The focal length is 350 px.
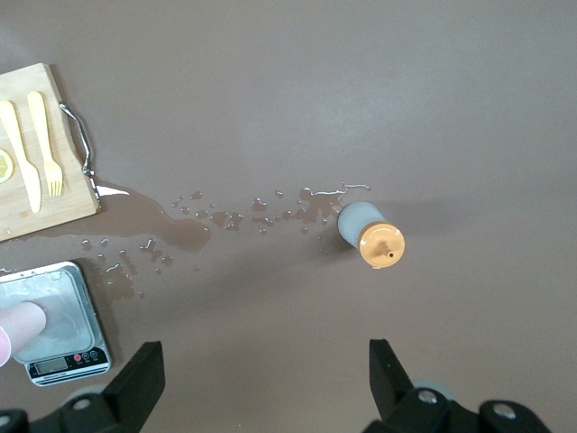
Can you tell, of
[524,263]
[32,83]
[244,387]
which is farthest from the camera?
[244,387]

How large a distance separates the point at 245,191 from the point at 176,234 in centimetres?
13.6

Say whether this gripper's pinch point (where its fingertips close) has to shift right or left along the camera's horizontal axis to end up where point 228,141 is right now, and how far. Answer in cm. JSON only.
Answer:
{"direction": "left", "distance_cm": 8.7}

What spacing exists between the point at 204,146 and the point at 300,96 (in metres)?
0.170

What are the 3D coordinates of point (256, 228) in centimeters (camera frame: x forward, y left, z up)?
(57.1, 5.6, -1.8)

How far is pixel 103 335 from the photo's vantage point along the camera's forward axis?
0.604m

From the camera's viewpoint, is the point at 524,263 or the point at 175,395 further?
the point at 175,395

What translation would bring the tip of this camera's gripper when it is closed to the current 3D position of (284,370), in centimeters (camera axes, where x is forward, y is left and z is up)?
(44.6, 0.0, -20.8)

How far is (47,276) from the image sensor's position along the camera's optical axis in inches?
21.75

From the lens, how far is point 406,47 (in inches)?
20.46

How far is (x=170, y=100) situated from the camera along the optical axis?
1.776ft

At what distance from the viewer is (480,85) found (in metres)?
0.526

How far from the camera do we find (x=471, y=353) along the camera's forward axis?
59.6cm

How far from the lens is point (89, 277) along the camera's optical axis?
59.0 centimetres

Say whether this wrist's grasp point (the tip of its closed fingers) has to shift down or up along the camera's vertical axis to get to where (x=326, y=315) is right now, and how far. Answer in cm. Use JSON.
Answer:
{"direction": "down", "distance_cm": 10.5}

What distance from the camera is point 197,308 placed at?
595 millimetres

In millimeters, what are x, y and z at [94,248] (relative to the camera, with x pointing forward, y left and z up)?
(582, 330, -51)

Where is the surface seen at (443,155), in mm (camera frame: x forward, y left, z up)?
(544, -239, 98)

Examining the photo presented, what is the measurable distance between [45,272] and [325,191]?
1.534ft

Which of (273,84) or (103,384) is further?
(103,384)

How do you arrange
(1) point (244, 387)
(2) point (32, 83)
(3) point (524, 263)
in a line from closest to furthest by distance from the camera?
(2) point (32, 83) < (3) point (524, 263) < (1) point (244, 387)

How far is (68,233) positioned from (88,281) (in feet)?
0.290

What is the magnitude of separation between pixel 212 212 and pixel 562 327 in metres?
0.618

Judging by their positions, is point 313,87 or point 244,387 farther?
point 244,387

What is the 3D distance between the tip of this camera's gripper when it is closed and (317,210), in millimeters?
410

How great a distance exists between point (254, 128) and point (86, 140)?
0.883ft

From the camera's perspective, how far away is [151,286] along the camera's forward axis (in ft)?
1.937
